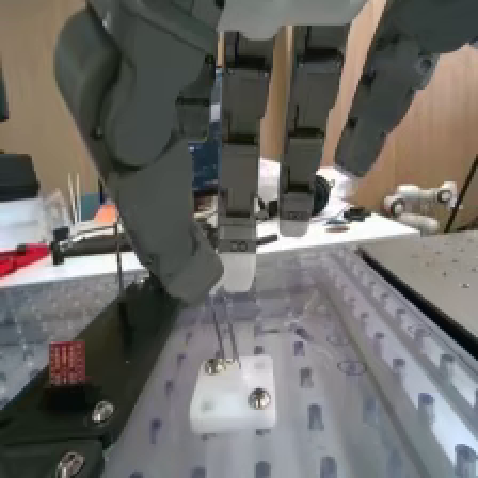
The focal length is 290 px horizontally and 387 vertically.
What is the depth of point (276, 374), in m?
0.16
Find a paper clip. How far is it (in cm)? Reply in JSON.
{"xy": [225, 333], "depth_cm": 20.8}
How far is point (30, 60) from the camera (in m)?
2.60
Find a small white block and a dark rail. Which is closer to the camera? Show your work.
Small white block: at (229, 415), depth ≈ 13.0 cm
Dark rail: at (112, 357), depth ≈ 18.3 cm
Compare the depths: 13.0 < 18.3
Closer to the camera: small white block
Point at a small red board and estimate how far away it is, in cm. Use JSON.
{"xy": [67, 363], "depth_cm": 15.4}
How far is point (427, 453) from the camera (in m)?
0.11
